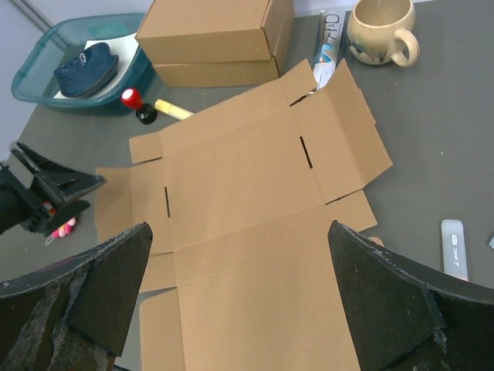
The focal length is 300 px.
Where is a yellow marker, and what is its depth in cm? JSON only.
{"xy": [162, 106], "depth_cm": 62.6}
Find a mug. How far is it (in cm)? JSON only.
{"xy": [380, 27], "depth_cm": 44.7}
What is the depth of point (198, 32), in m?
0.513
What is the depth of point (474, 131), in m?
0.432
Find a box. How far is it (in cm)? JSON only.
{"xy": [241, 187], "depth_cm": 51.0}
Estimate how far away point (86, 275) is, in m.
0.088
